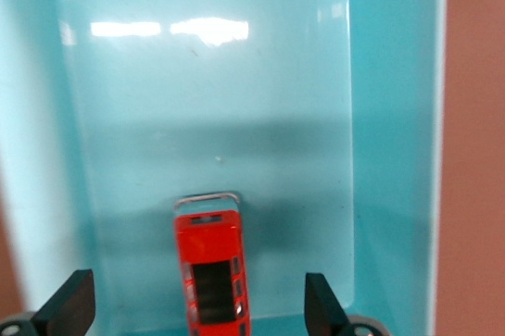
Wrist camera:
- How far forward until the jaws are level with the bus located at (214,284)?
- 83 millimeters
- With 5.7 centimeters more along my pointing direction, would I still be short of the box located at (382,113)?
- yes
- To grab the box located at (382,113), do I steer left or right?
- right
